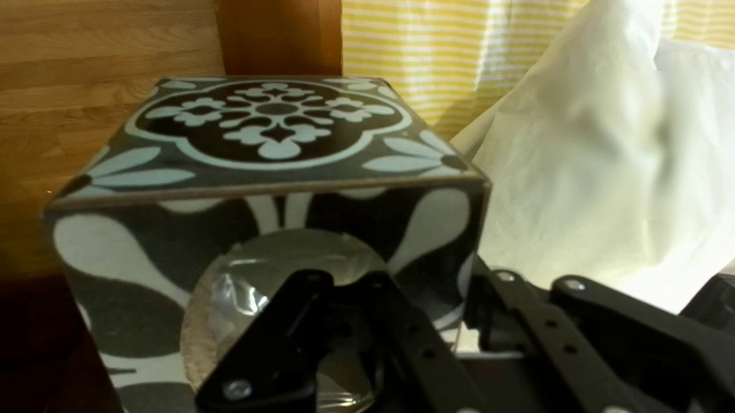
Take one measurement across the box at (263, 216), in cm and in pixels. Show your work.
Actual span ≈ 11.5 cm
Edge pixels: (68, 280), (456, 154)
Apparent span = sqrt((456 - 68)^2 + (280 - 154)^2) = 408 px
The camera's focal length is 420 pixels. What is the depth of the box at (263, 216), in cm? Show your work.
Depth = focal length * actual span / apparent span = 420 * 11.5 / 408 = 11.8 cm
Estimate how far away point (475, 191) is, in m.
0.122
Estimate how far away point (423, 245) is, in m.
0.129
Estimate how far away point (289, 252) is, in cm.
12.2
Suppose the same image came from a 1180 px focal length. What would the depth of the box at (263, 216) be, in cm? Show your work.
Depth = focal length * actual span / apparent span = 1180 * 11.5 / 408 = 33.3 cm
